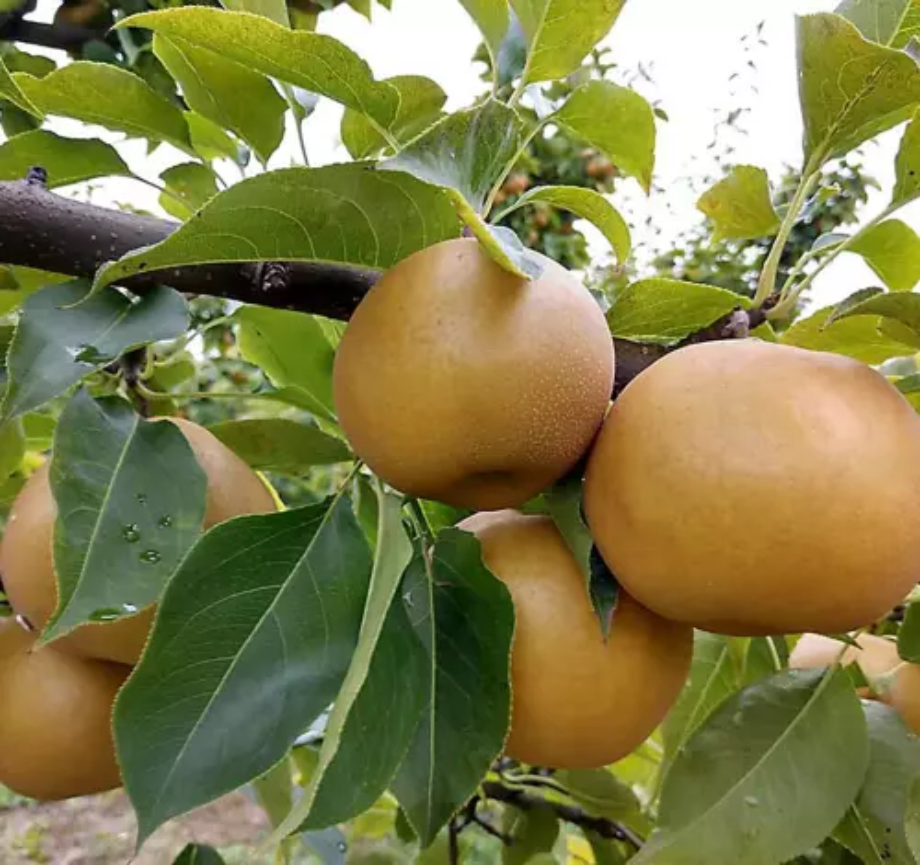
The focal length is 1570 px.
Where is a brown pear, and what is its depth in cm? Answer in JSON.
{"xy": [473, 376], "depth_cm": 46.2}
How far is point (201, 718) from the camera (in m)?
0.46
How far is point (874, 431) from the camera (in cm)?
46.9
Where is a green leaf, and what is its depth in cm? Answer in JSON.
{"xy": [306, 223], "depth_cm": 46.2}
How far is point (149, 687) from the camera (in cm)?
46.3
